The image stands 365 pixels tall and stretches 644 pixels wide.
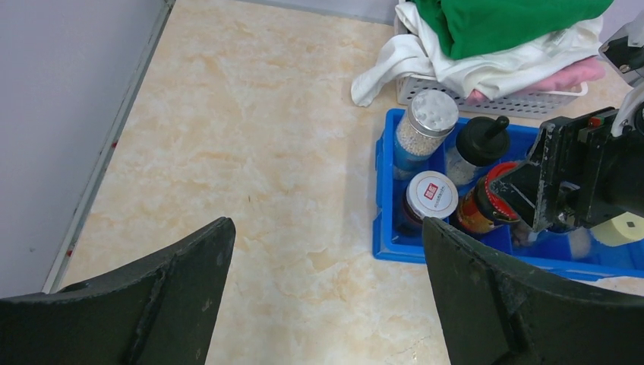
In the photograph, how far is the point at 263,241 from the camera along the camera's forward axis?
45.5 cm

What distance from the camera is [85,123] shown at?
0.486 m

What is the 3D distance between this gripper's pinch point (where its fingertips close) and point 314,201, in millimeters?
335

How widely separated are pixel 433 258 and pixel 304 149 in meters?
0.396

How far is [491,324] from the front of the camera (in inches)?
3.44

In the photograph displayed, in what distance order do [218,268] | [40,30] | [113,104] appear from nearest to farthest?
[218,268]
[40,30]
[113,104]

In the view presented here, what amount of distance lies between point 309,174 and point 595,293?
44.1 cm

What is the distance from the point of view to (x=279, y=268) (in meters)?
0.444

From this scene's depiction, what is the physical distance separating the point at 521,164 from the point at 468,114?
0.299 m

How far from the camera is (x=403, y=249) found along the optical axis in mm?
383

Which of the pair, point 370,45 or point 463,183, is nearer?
point 463,183

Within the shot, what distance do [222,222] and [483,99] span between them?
1.435 feet

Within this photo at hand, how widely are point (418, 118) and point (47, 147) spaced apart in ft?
1.555

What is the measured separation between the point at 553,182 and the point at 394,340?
277 millimetres

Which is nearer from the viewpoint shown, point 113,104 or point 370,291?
point 370,291

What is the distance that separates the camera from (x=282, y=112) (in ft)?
1.755

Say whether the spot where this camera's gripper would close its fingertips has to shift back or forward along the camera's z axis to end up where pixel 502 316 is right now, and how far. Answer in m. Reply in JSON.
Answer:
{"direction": "back", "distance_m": 0.067}

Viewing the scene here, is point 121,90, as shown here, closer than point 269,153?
No

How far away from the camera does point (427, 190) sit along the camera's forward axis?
0.395 meters

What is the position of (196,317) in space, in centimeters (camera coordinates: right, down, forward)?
(-4.2, 4.3, 10.5)

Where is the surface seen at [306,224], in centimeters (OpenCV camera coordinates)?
(-3.0, 6.0, 47.0)

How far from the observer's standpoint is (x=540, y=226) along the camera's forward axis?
0.286 metres

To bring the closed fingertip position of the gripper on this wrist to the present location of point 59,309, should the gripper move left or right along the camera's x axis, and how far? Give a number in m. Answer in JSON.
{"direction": "left", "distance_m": 0.042}

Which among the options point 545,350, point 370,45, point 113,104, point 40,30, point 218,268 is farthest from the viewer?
point 370,45

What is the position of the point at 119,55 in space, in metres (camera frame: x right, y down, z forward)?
(-0.344, -0.211, 0.538)

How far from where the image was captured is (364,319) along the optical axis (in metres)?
0.429

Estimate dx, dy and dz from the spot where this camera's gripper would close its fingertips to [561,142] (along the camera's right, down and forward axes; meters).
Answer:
(0.179, -0.050, 0.099)
